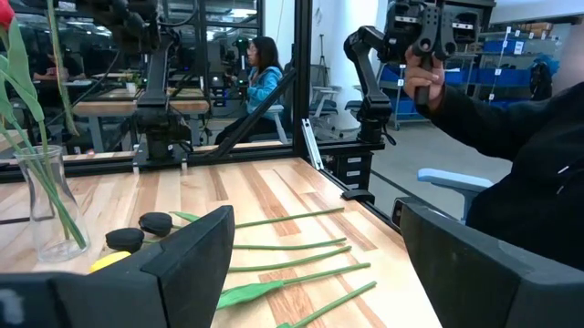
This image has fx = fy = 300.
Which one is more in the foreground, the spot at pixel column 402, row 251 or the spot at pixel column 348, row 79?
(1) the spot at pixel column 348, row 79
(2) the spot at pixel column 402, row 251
2
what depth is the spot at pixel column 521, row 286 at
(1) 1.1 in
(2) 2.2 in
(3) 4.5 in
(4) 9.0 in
2
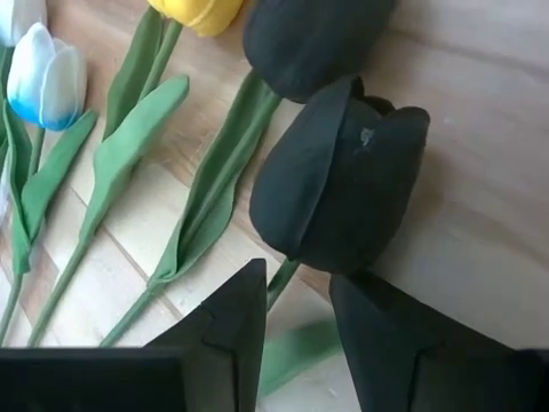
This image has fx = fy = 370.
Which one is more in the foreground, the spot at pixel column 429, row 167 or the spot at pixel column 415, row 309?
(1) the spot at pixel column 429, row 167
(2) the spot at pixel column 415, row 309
2
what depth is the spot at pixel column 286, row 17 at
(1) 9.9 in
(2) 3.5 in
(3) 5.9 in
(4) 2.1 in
2
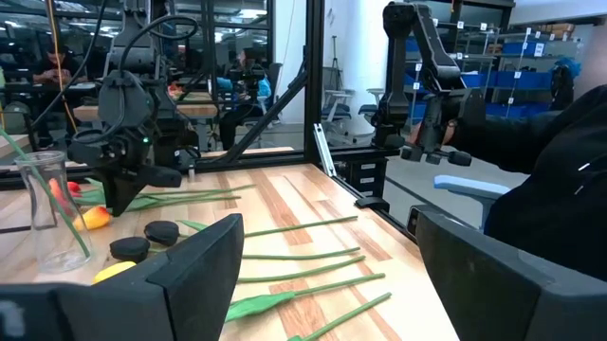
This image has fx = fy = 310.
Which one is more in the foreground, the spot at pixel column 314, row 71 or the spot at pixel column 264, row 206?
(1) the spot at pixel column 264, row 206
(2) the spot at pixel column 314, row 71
1
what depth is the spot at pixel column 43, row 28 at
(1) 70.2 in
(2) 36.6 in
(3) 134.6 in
3
